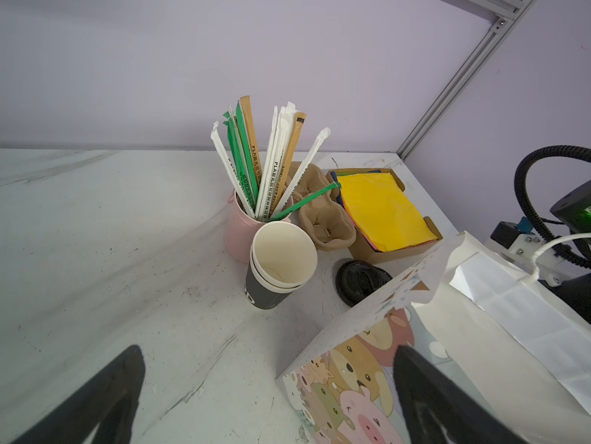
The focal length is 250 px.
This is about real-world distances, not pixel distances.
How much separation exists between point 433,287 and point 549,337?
130mm

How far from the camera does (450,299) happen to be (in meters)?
0.25

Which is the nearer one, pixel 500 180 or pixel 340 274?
pixel 340 274

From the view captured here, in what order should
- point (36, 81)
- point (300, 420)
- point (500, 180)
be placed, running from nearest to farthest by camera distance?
point (300, 420) < point (36, 81) < point (500, 180)

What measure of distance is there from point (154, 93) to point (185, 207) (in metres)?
0.21

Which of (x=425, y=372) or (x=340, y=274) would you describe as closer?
(x=425, y=372)

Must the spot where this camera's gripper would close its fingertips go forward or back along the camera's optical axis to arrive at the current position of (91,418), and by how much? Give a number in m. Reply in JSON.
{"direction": "back", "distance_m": 0.035}

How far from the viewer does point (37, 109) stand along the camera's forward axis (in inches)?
15.42

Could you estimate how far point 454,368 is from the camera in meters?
0.14

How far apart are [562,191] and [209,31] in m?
0.79

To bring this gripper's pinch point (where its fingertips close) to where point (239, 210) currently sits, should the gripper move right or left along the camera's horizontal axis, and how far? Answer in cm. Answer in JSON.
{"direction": "left", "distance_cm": 7.4}

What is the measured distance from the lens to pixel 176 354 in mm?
320

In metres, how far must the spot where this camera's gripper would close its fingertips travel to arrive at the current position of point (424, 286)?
0.13

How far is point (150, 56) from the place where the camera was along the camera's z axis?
0.41 meters

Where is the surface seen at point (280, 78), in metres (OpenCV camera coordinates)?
(-0.034, -0.289, 0.531)

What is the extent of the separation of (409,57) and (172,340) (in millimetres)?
745

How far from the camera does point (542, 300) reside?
21.5cm

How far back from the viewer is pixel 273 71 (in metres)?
0.51

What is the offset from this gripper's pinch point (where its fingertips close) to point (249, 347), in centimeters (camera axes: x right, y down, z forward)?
(-5.9, 12.2, 26.4)

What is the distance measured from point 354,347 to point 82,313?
0.34 meters

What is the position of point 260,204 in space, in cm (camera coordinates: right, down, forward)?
(-5.8, -2.8, 40.0)

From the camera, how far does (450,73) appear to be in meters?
0.72

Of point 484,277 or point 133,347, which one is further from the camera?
point 484,277

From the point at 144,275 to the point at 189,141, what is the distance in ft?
1.05

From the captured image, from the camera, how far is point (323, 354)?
0.23 m

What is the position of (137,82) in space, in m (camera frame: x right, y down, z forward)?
(-0.289, -0.238, 0.425)

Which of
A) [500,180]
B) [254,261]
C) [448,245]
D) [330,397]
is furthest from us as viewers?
[500,180]
